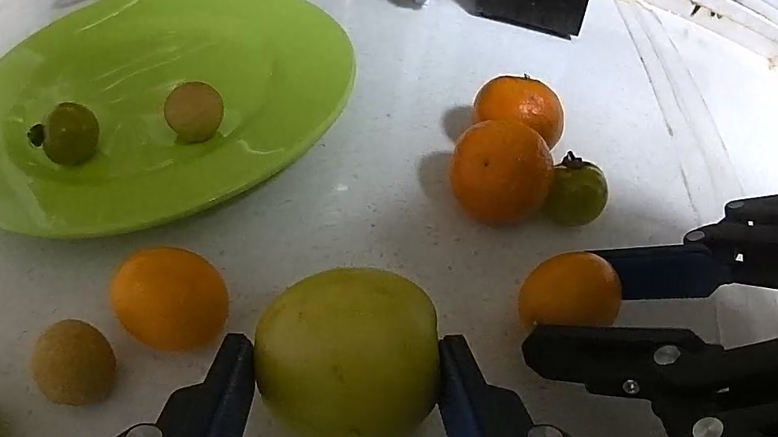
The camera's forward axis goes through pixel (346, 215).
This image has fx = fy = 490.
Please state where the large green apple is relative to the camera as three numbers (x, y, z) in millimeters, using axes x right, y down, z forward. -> (1, 30, 103)
